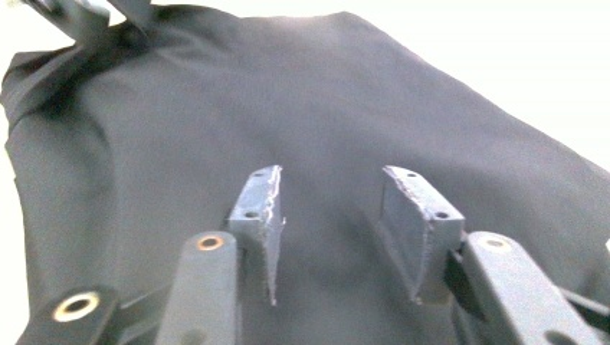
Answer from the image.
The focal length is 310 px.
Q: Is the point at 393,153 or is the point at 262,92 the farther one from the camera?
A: The point at 262,92
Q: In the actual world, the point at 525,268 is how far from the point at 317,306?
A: 7.4 centimetres
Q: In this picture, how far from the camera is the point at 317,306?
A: 11.4 centimetres
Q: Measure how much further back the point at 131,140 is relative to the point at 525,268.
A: 11.2 centimetres
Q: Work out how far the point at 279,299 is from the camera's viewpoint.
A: 11.8 centimetres
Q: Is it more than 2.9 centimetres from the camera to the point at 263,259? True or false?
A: True
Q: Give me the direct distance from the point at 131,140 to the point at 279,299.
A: 12.0 centimetres
